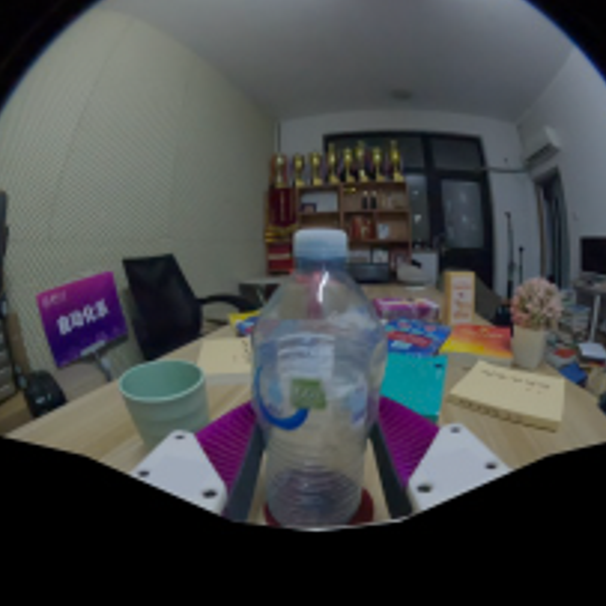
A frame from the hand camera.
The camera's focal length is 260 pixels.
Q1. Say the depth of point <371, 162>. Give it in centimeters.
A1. 295.7 cm.

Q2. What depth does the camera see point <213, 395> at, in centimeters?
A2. 36.6 cm.

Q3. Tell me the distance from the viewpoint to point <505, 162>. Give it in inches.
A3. 96.4 in.

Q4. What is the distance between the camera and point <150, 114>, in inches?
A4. 50.4 in.

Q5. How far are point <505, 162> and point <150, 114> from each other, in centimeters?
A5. 431.0 cm.

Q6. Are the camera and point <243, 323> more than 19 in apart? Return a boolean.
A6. True

